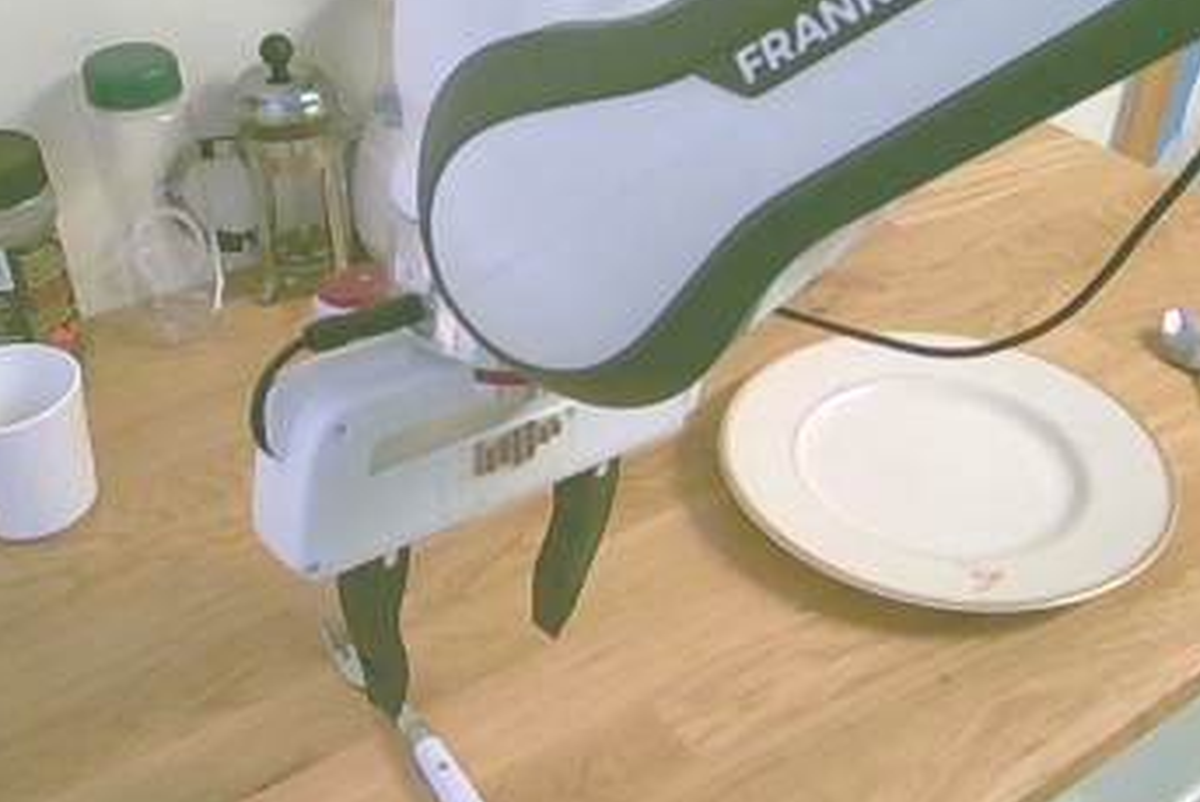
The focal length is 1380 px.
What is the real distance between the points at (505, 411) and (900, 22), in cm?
26.8
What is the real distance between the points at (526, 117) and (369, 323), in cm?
16.1
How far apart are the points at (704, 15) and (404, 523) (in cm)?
26.0
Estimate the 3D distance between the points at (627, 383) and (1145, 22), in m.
0.14
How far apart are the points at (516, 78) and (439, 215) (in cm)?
4.1
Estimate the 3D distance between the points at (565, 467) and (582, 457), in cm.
0.9
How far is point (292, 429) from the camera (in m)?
0.47
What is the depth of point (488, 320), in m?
0.35
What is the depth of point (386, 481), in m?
0.50
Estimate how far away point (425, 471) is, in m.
0.51
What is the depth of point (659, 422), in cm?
58.7
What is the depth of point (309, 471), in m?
0.47
